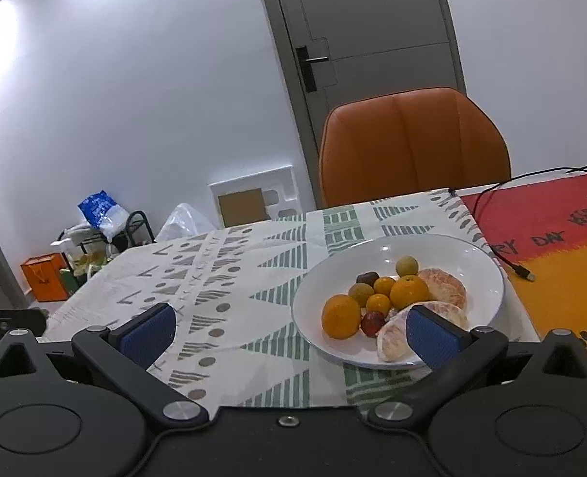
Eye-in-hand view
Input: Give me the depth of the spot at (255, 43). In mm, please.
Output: Maybe 1615mm.
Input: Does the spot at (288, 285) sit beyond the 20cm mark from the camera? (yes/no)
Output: yes
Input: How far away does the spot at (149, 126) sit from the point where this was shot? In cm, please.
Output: 184.7cm.
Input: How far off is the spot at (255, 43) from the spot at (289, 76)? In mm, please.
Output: Around 246mm.
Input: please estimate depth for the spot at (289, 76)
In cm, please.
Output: It's roughly 167.1cm from the lens.
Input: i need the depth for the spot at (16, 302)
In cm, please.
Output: Around 227.0cm.
